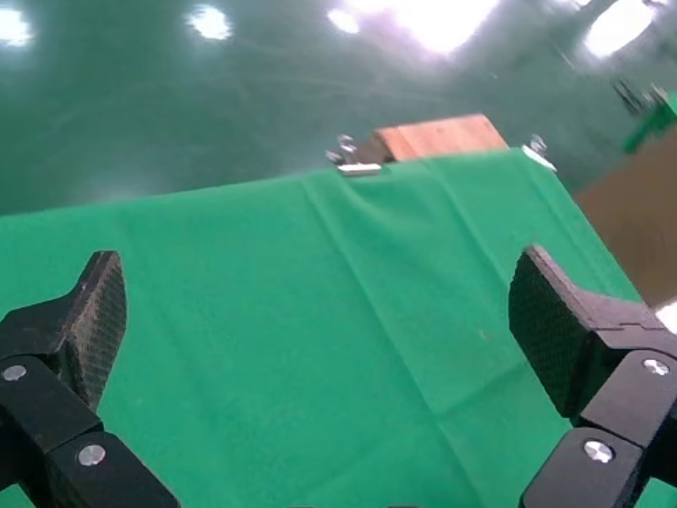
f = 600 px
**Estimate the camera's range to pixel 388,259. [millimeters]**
I'd say 763 mm.

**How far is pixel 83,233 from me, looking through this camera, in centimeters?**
54.4 cm from the camera.

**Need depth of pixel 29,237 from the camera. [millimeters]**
Maybe 514 mm.

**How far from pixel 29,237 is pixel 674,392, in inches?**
Best guess: 20.8 in.

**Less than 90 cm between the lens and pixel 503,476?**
Yes

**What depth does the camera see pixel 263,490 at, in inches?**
21.2 in.

